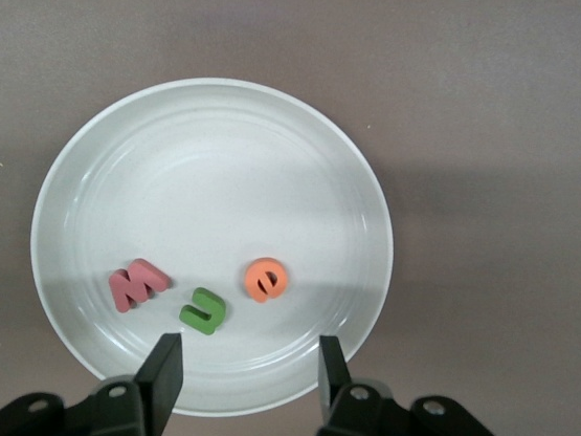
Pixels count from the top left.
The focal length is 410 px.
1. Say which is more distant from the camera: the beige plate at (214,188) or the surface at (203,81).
the beige plate at (214,188)
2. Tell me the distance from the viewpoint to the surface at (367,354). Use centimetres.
27.5 cm
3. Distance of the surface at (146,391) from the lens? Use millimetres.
120 mm
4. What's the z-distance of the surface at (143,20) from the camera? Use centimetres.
21.2 cm
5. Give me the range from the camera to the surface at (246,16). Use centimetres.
21.6 cm
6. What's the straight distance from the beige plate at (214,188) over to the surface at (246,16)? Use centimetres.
9.6 cm
